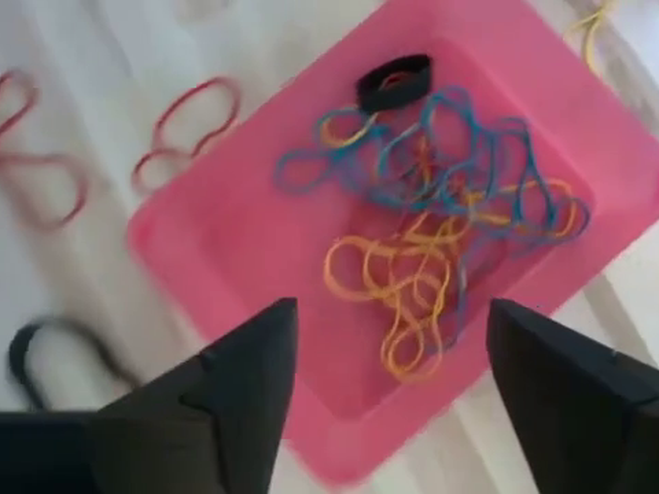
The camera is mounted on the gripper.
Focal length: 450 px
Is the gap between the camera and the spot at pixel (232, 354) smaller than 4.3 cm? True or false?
False

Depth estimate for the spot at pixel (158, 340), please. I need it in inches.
The spot at pixel (158, 340) sits about 12.1 in away.

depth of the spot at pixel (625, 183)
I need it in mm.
It's 266 mm away.

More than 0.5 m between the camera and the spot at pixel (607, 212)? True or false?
False

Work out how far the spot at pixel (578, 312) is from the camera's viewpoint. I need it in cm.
I'd say 28.5 cm.

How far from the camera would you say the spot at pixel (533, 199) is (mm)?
It's 291 mm away.

